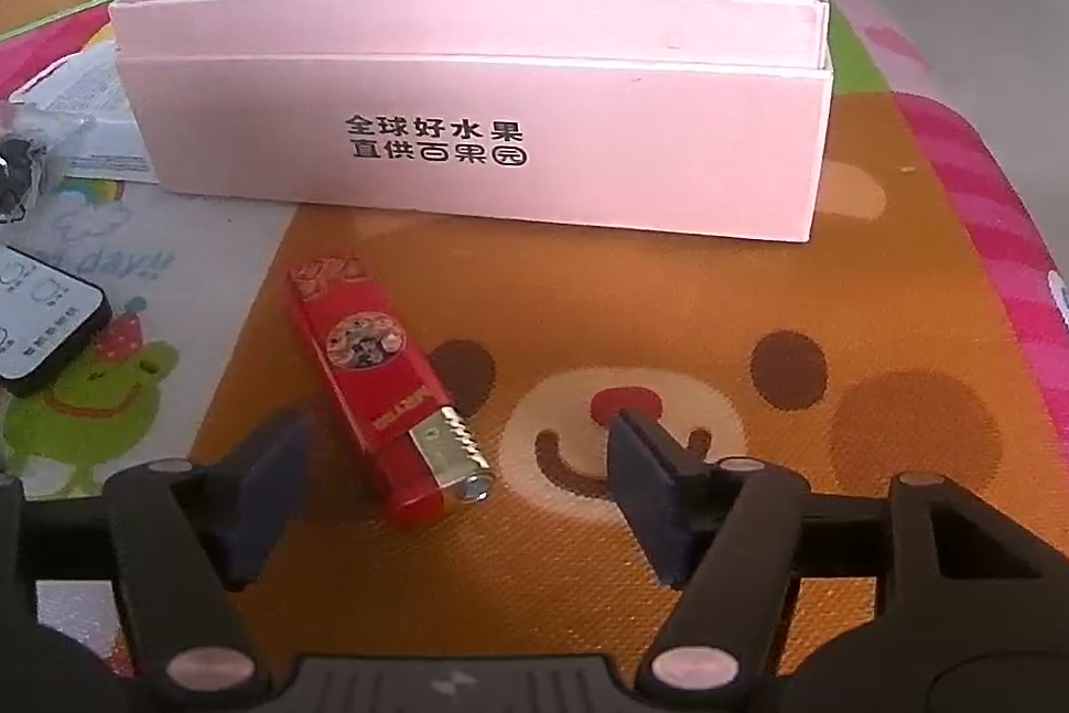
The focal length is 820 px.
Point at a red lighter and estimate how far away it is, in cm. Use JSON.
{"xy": [420, 456], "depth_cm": 16.0}
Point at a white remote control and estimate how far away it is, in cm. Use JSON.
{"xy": [10, 313], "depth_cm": 22.2}
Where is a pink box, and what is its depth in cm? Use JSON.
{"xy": [273, 68], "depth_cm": 22.0}
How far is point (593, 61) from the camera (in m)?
0.193
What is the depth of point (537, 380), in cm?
18.7
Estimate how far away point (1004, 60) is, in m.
0.423
